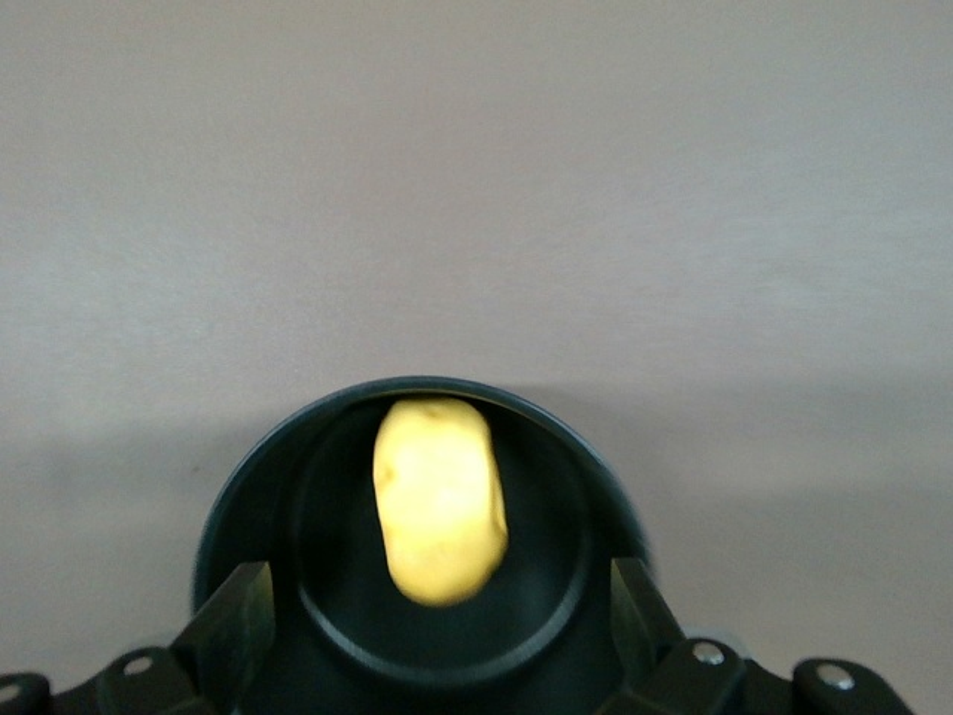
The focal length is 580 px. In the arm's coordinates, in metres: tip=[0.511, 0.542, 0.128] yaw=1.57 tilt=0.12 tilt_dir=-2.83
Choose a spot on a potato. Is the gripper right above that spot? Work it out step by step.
Potato: pixel (438, 492)
Where the gripper would land: (459, 504)
Offset right in the image ≈ -0.008 m
Offset up in the image ≈ 0.005 m
Image right, in the arm's axes = (cos(yaw), sin(yaw)) = (cos(1.57), sin(1.57)) = (0.001, 1.000)
Image up, in the arm's axes = (-sin(yaw), cos(yaw)) = (-1.000, 0.001)
Move = offset right * image right + offset up * image up = -0.008 * (0.001, 1.000) + 0.005 * (-1.000, 0.001) = (-0.005, -0.008) m
Goal = tip + move = (0.511, 0.542) + (-0.005, -0.008) = (0.506, 0.534) m
Length of the move = sqrt((-0.005)^2 + (-0.008)^2) = 0.009 m
Lined up (within 0.02 m)? 0.009 < 0.02, so yes
